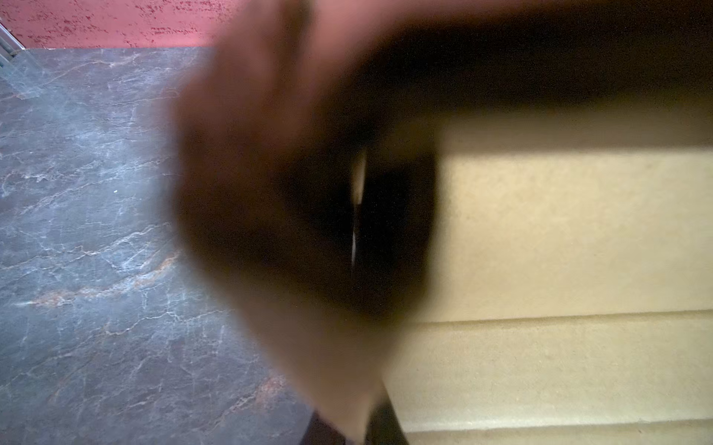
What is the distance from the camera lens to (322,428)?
6.2 cm

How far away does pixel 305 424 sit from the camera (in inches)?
5.37

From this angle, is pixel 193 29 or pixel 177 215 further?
pixel 193 29

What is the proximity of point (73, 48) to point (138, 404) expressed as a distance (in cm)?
43.8

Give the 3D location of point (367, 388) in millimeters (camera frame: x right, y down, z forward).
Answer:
(5, 59, 94)

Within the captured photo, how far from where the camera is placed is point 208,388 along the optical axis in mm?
146

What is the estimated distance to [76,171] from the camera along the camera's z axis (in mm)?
228

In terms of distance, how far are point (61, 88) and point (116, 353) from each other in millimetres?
320

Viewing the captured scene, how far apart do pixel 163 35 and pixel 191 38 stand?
0.129 feet

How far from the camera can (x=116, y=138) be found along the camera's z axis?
9.72 inches

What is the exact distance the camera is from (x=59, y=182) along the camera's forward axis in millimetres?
223

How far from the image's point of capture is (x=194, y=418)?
13.9cm

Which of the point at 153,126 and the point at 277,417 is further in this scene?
the point at 153,126

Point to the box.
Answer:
(559,231)

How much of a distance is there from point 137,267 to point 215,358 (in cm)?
9.2

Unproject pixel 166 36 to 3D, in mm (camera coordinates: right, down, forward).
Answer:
(-258, -238, 345)

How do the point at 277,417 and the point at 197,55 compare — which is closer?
the point at 277,417

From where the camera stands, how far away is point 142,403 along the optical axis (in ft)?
0.470
